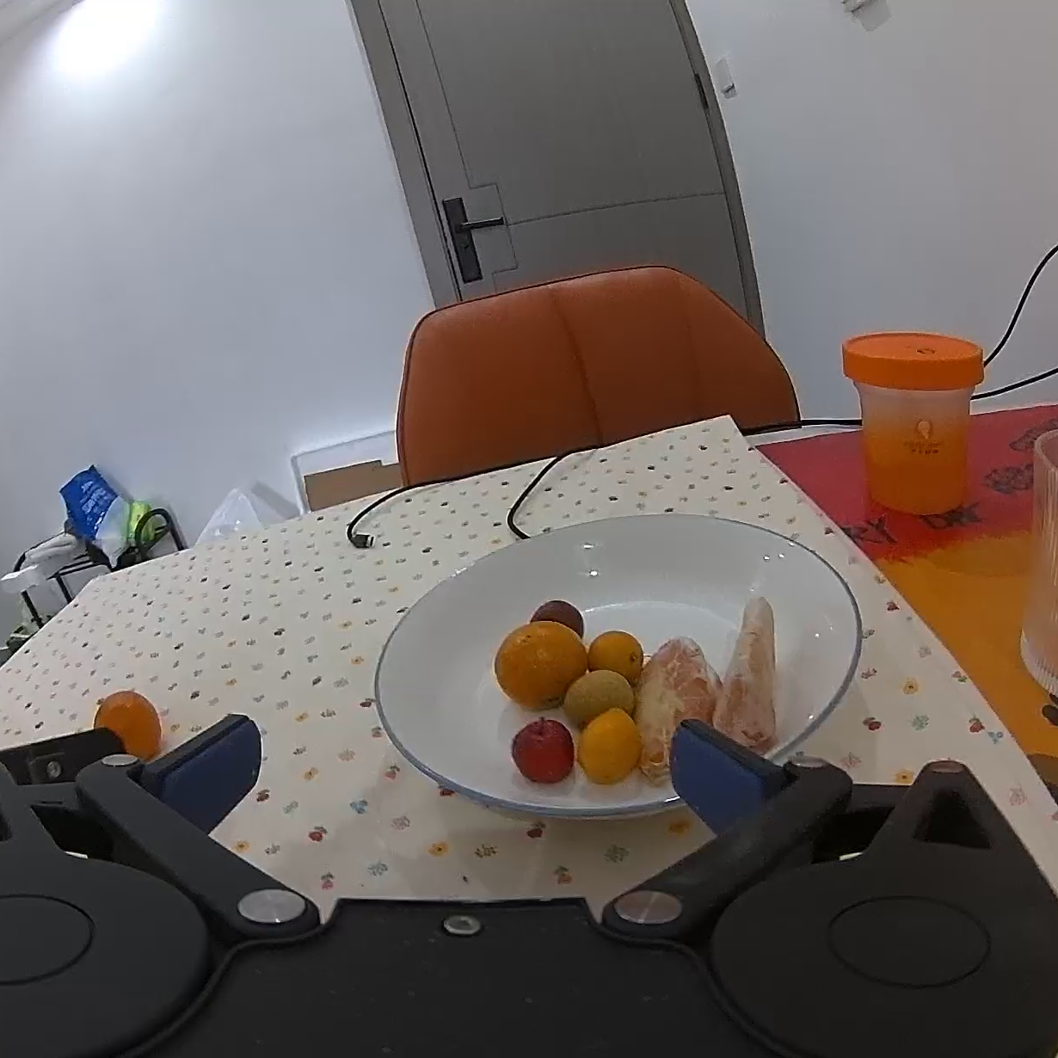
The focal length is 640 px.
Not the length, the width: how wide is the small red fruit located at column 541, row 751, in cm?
Best guess: 2.3 centimetres.
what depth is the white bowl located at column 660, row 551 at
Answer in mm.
It's about 324 millimetres away.
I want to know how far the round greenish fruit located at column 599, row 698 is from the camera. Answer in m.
0.240 metres.
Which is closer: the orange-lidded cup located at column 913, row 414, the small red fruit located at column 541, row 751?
The closer one is the small red fruit.
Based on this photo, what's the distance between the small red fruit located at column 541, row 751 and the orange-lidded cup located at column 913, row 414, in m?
Roughly 0.303 metres.
